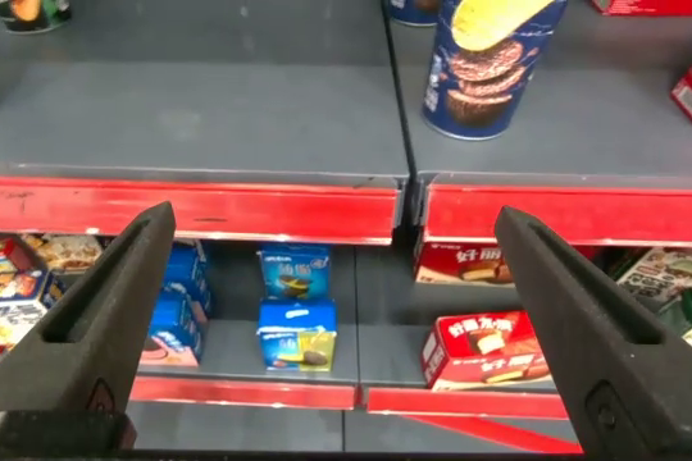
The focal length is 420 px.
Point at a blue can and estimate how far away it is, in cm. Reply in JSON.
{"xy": [494, 32], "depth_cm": 24.1}
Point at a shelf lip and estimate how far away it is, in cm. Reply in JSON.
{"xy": [599, 217], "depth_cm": 27.4}
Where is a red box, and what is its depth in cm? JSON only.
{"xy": [482, 352], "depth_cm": 52.0}
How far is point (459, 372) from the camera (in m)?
0.546
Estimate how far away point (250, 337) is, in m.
0.659
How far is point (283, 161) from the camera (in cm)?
28.9
